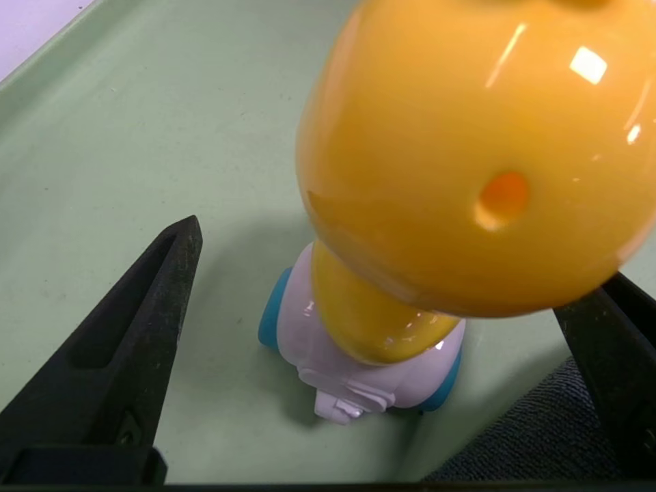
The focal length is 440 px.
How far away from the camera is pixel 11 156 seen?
0.159m

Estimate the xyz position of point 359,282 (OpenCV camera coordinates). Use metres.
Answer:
(0.006, 0.007, 0.090)

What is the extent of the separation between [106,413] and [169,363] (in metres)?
0.028

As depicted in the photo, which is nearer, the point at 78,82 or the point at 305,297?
the point at 305,297

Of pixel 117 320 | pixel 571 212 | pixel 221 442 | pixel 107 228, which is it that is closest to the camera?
pixel 571 212

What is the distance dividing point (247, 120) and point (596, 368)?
13.9 cm

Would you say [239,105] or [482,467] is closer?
[482,467]

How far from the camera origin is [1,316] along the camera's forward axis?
0.140m

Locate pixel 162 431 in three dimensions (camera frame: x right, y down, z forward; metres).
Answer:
(-0.050, 0.055, 0.131)

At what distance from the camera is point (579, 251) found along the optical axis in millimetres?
44

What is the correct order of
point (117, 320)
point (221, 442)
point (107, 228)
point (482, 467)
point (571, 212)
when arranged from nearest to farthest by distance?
1. point (571, 212)
2. point (117, 320)
3. point (482, 467)
4. point (221, 442)
5. point (107, 228)

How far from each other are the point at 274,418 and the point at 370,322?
0.059 metres

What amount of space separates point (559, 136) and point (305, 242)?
4.66 inches

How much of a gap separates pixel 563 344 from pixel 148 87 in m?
0.179

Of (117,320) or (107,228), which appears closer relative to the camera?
(117,320)

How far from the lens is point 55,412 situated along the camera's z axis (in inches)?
2.54

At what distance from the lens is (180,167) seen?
0.162 meters

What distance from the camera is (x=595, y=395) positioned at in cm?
9.1

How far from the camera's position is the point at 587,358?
0.094 m

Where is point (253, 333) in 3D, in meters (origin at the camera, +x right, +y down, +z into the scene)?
(-0.024, 0.028, 0.143)

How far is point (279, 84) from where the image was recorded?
17.7 cm

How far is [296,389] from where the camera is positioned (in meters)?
0.138

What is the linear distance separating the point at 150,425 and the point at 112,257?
81 millimetres
